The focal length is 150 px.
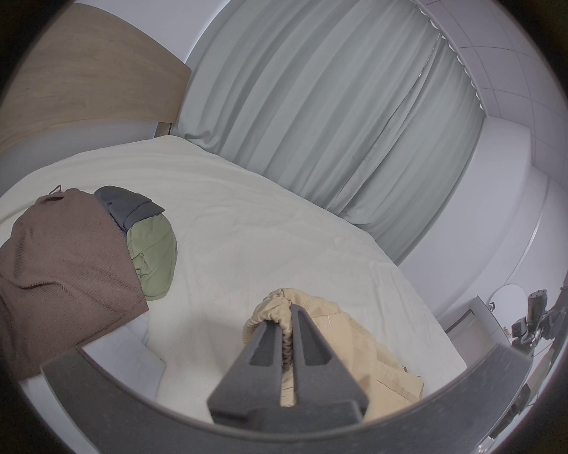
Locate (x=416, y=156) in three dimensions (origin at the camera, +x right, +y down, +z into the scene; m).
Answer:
(1.237, -0.662, 1.068)

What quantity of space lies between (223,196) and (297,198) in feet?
2.140

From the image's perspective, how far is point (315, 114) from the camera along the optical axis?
90.0cm

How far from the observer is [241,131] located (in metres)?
0.928

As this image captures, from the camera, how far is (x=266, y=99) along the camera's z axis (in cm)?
83.8

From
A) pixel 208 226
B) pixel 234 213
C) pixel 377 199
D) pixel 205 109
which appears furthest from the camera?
pixel 377 199

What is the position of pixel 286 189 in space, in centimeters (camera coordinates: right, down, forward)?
(1.6, -28.7, 113.9)

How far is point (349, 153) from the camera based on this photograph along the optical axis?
1082 millimetres

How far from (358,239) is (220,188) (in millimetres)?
939

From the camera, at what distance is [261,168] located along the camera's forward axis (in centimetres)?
108.8

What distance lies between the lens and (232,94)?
0.772 m

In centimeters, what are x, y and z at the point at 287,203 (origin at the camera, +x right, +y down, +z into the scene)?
(2.0, -13.1, 83.7)

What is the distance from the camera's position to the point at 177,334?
15.0cm

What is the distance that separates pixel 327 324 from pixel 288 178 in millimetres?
1144

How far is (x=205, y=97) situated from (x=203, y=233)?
0.989 metres

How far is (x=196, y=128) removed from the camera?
2.706ft

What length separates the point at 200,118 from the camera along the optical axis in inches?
31.13

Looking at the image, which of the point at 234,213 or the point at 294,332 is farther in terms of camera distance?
the point at 234,213

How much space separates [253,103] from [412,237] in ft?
6.984

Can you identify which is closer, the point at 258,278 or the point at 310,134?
the point at 258,278

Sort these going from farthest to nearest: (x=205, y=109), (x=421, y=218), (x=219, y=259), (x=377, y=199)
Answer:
(x=421, y=218), (x=377, y=199), (x=205, y=109), (x=219, y=259)

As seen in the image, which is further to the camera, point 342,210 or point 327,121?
point 342,210

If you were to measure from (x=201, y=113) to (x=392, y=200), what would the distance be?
171.9cm
